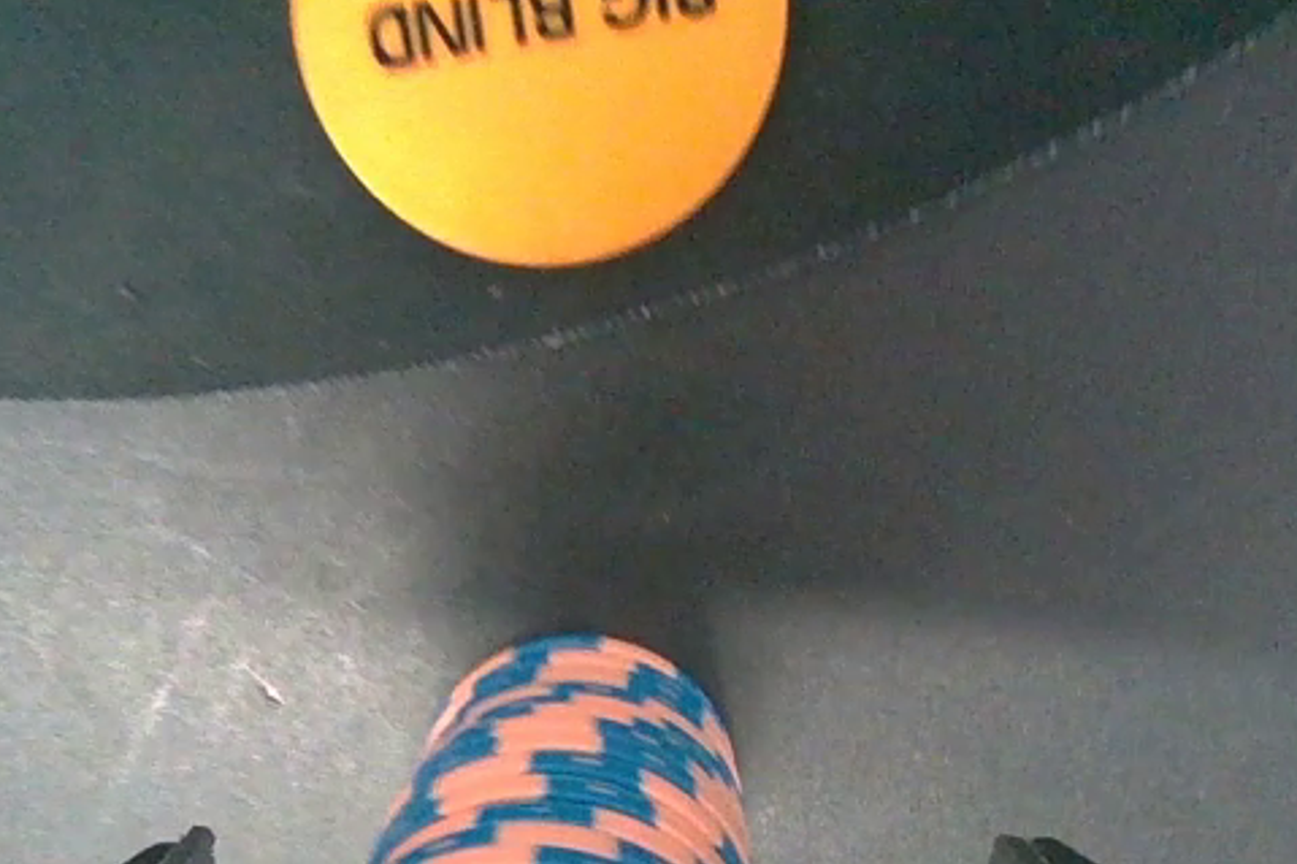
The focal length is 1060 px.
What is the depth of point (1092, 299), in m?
0.12
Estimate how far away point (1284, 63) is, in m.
0.11
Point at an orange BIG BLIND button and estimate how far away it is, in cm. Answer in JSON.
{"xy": [540, 60], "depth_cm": 10.5}
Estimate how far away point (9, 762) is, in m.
0.14
